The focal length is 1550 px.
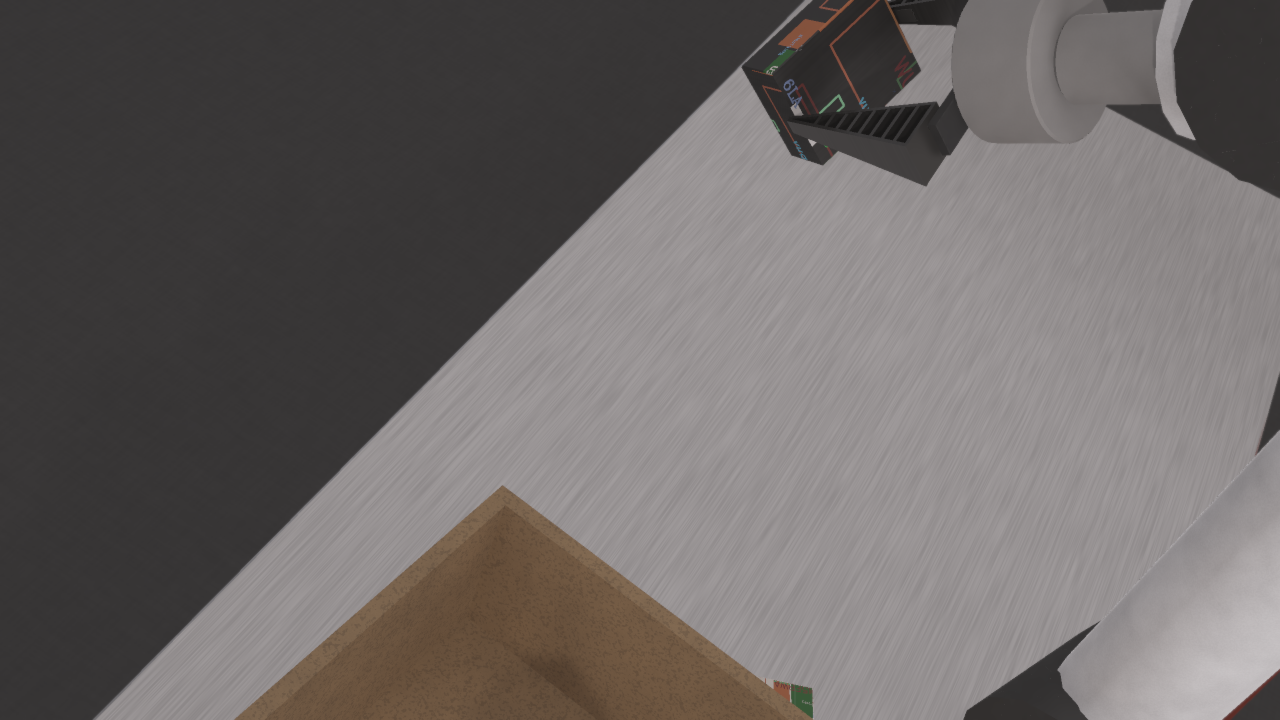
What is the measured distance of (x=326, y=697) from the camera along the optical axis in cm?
84.8

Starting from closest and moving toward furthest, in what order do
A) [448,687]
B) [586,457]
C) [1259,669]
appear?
[1259,669], [448,687], [586,457]

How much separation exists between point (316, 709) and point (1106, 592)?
63.0 centimetres

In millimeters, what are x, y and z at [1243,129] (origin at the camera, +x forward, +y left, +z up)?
(676, -263, 100)

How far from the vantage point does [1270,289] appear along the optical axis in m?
1.537

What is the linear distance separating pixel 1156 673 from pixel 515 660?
1.294 feet

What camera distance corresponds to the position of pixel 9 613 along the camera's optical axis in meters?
1.815

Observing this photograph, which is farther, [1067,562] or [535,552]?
[1067,562]

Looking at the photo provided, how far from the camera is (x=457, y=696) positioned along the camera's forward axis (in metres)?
0.958

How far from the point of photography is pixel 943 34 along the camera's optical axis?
1705mm

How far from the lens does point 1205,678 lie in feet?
2.566

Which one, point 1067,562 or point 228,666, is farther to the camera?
point 1067,562

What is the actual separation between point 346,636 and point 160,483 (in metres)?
1.258

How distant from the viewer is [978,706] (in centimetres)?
87.9

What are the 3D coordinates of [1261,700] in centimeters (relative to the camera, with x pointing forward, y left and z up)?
(227.6, -91.0, -49.9)

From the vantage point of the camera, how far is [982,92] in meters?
0.780

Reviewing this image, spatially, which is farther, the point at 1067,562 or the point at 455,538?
the point at 1067,562

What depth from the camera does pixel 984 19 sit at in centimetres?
77.7

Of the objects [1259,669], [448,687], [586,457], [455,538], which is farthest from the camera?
[586,457]

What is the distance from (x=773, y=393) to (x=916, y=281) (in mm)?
229

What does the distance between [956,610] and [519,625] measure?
1.126ft

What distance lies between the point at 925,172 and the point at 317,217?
1759mm

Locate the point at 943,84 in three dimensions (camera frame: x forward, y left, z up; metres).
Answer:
(1.632, -0.319, 0.289)
